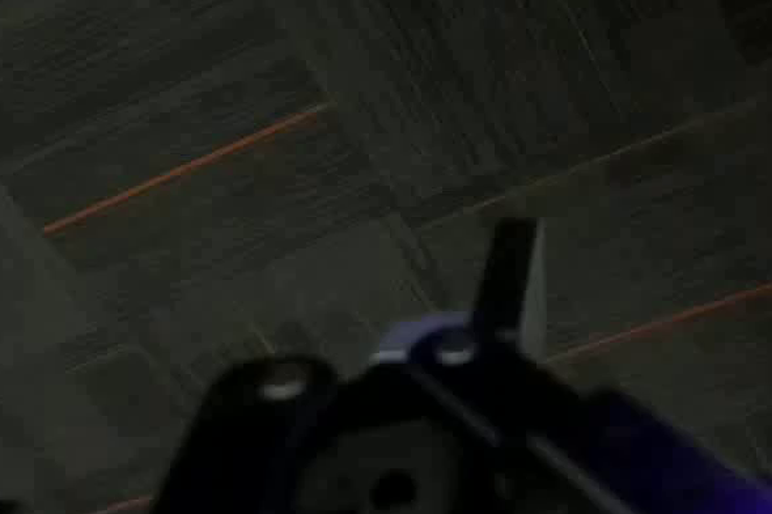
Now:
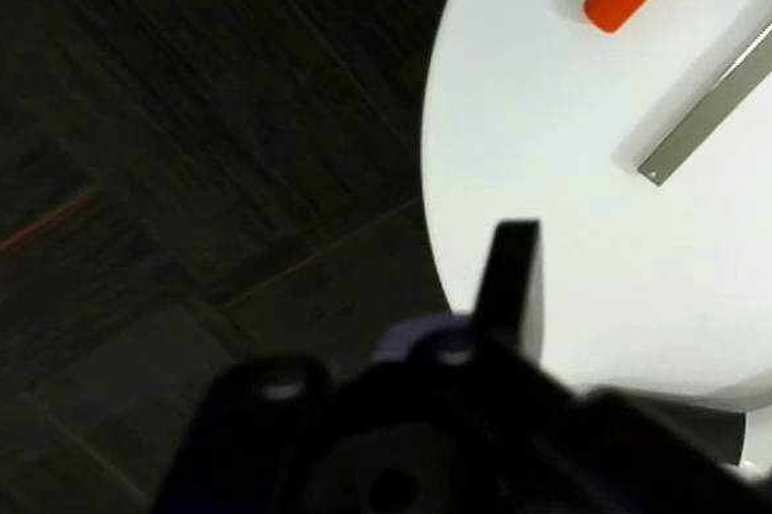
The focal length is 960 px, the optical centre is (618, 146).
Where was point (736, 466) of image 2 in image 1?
out of view
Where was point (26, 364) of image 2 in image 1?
[229, 257]
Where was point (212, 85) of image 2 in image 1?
[453, 25]
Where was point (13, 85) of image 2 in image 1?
[277, 2]
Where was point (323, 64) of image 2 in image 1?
[557, 18]
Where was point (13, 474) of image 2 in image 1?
[194, 358]
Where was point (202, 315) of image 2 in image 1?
[396, 235]
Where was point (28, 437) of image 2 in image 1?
[215, 325]
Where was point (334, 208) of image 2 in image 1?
[538, 152]
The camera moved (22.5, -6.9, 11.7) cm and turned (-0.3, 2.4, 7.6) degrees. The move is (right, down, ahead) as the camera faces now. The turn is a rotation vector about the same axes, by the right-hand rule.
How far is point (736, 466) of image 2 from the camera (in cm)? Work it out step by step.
In image 1: out of view, so can't triangulate
Estimated depth ≈ 57.8 cm
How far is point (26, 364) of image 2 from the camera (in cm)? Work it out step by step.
In image 1: (229, 257)
Lens distortion: small
Without the rotation = (229, 257) rotated by (0.3, -2.4, -7.6) degrees = (200, 308)
Parallax in x = 200 - 26 = 174 px
Pixels from centre = 200 - 618 = -418 px
Depth = (focal length * move right - pixels from centre * move ahead) / parallax = (960 * 22.5 - (-418) * 11.7) / 174 = (21600 - (-4890.6)) / 174 = 26490.6 / 174 = 152.2 cm
